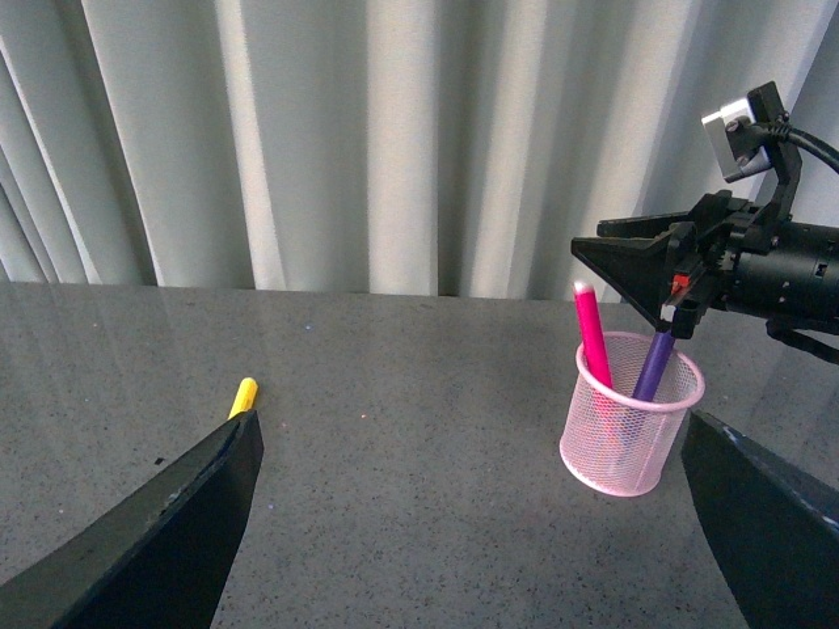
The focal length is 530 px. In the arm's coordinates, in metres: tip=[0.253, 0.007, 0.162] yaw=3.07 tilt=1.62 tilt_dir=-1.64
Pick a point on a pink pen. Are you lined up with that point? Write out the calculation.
Pink pen: pixel (584, 291)
Going straight down, the gripper lands: below the picture
Offset right in the picture ≈ 0.105 m
Offset up in the picture ≈ 0.249 m
Picture right, in the arm's axes = (cos(yaw), sin(yaw)) = (cos(3.07), sin(3.07)) = (-0.997, 0.072)
Picture up, in the arm's axes = (-sin(yaw), cos(yaw)) = (-0.072, -0.997)
Move = offset right × picture right + offset up × picture up = 0.105 × (-0.997, 0.072) + 0.249 × (-0.072, -0.997) = (-0.123, -0.241) m
Target = tip + move = (0.253, 0.007) + (-0.123, -0.241) = (0.130, -0.234) m
Length of the move = √((-0.123)² + (-0.241)²) = 0.271 m
Lined up (within 0.02 m)? 0.271 ≥ 0.02, so no
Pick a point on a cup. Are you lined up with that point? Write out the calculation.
Cup: pixel (616, 442)
Going straight down, the gripper lands: below the picture
Offset right in the picture ≈ 0.138 m
Offset up in the picture ≈ 0.214 m
Picture right, in the arm's axes = (cos(yaw), sin(yaw)) = (cos(3.07), sin(3.07)) = (-0.997, 0.072)
Picture up, in the arm's axes = (-sin(yaw), cos(yaw)) = (-0.072, -0.997)
Move = offset right × picture right + offset up × picture up = 0.138 × (-0.997, 0.072) + 0.214 × (-0.072, -0.997) = (-0.153, -0.203) m
Target = tip + move = (0.253, 0.007) + (-0.153, -0.203) = (0.100, -0.196) m
Length of the move = √((-0.153)² + (-0.203)²) = 0.254 m
Lined up (within 0.02 m)? 0.254 ≥ 0.02, so no
